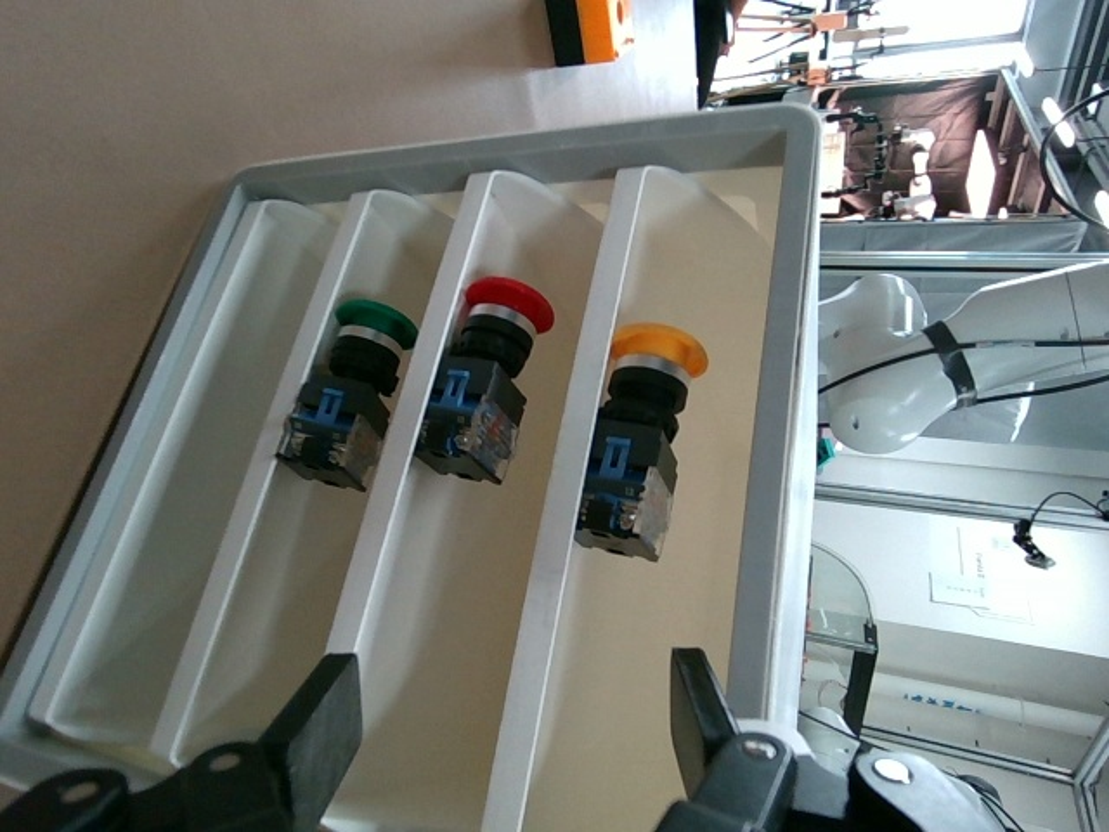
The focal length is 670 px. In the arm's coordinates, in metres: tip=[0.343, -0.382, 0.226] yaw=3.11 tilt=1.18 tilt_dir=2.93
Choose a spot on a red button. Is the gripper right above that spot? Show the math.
Red button: pixel (486, 390)
Where the gripper would land: left of the image
Gap right in the image ≈ 0.086 m
Gap up in the image ≈ 0.051 m
Image right, in the arm's axes = (cos(yaw), sin(yaw)) = (cos(3.11), sin(3.11)) = (-1.000, 0.032)
Image up, in the arm's axes = (-sin(yaw), cos(yaw)) = (-0.032, -1.000)
Move = gap right × image right + gap up × image up = 0.086 × (-1.000, 0.032) + 0.051 × (-0.032, -1.000) = (-0.088, -0.048) m
Goal = tip + move = (0.343, -0.382) + (-0.088, -0.048) = (0.255, -0.430) m
Distance to move = √((-0.088)² + (-0.048)²) = 0.100 m
Lined up (within 0.02 m)? 0.100 ≥ 0.02, so no
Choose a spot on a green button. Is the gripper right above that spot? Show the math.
Green button: pixel (350, 404)
Where the gripper would land: left of the image
Gap right in the image ≈ 0.086 m
Gap up in the image ≈ 0.041 m
Image right, in the arm's axes = (cos(yaw), sin(yaw)) = (cos(3.11), sin(3.11)) = (-1.000, 0.032)
Image up, in the arm's axes = (-sin(yaw), cos(yaw)) = (-0.032, -1.000)
Move = gap right × image right + gap up × image up = 0.086 × (-1.000, 0.032) + 0.041 × (-0.032, -1.000) = (-0.087, -0.038) m
Goal = tip + move = (0.343, -0.382) + (-0.087, -0.038) = (0.256, -0.420) m
Distance to move = √((-0.087)² + (-0.038)²) = 0.095 m
Lined up (within 0.02 m)? 0.095 ≥ 0.02, so no
